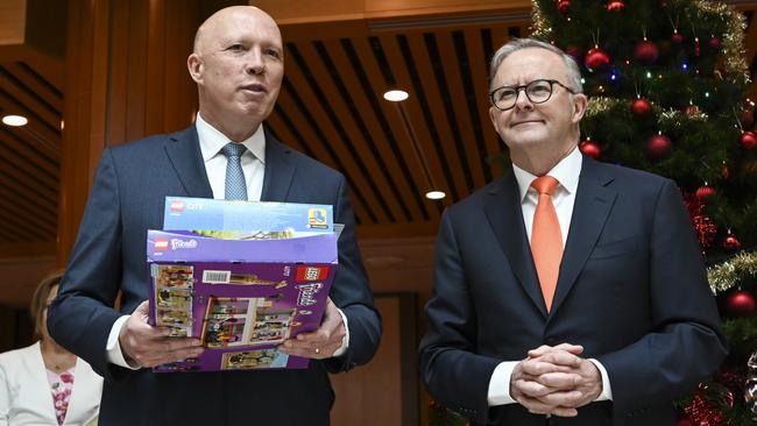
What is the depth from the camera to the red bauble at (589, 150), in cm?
363.3
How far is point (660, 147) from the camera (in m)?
3.625
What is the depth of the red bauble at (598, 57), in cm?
377.9
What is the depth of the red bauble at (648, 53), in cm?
380.3
